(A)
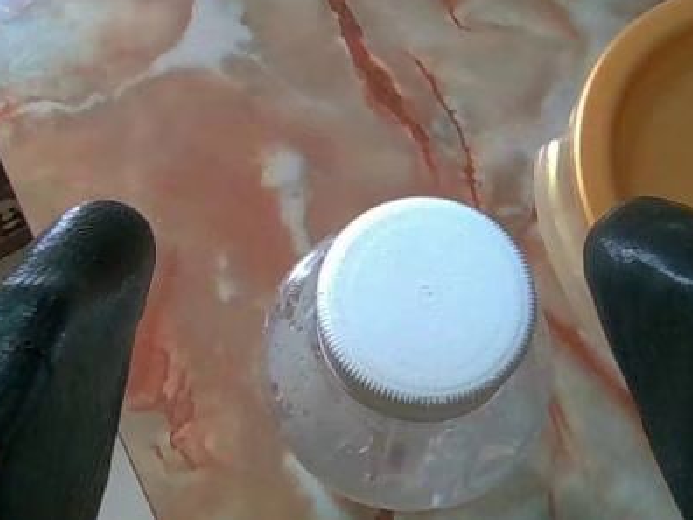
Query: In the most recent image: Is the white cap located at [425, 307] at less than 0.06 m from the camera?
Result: no
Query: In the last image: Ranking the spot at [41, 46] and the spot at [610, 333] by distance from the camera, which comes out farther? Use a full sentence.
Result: Of the spot at [41, 46] and the spot at [610, 333], the one with the larger depth is the spot at [41, 46].
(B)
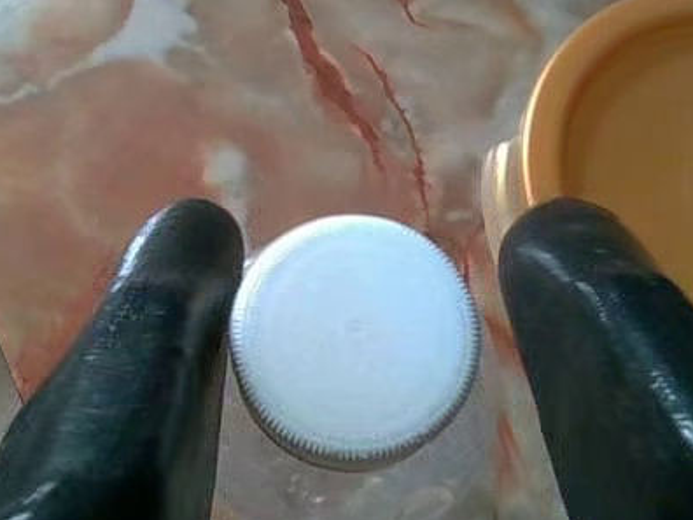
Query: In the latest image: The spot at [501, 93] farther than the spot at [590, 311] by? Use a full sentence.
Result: Subtracting the depth of the spot at [590, 311] from that of the spot at [501, 93] gives 0.16 m.
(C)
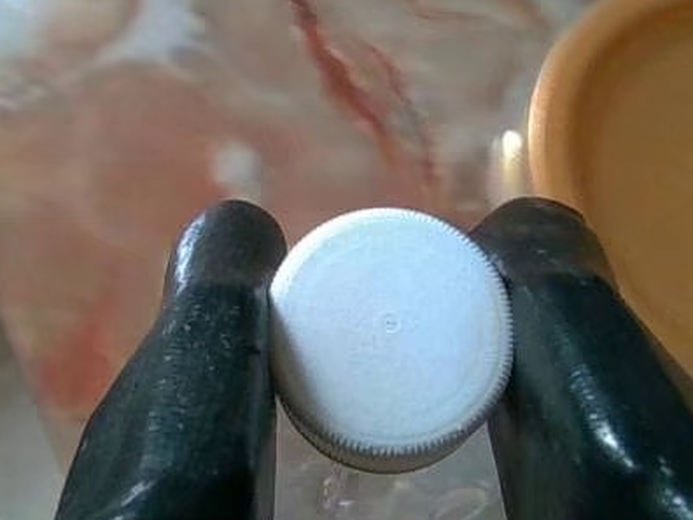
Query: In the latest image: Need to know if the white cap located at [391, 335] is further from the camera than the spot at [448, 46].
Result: no
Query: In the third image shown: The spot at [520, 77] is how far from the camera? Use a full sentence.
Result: The scene depth at the spot at [520, 77] is 0.25 m.
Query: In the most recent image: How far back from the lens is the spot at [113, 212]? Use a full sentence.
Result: Seen from the camera, the spot at [113, 212] lies at a depth of 0.23 m.
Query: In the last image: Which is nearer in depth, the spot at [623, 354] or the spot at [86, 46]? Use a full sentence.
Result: Of the spot at [623, 354] and the spot at [86, 46], the camera is closer to the spot at [623, 354].
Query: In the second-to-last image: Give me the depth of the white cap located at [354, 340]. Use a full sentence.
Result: The range from the camera to the white cap located at [354, 340] is 0.09 m.
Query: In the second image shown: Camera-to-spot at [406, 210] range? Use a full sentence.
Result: The range from the camera to the spot at [406, 210] is 0.23 m.
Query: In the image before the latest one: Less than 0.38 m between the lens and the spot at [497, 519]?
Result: yes
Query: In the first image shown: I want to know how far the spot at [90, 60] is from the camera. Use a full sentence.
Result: From the lens, the spot at [90, 60] is about 0.26 m away.
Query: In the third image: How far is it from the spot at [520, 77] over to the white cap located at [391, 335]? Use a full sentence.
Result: The distance separating the spot at [520, 77] and the white cap located at [391, 335] is roughly 0.19 m.
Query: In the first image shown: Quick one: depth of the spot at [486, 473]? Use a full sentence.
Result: The spot at [486, 473] has a depth from the camera of 0.14 m.
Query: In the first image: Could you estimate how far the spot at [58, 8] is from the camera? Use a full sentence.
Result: Measured from the camera, the spot at [58, 8] is 0.27 m away.
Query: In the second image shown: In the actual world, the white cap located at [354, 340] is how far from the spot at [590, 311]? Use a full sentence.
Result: Measured point to point, the white cap located at [354, 340] and the spot at [590, 311] are 0.03 m apart.
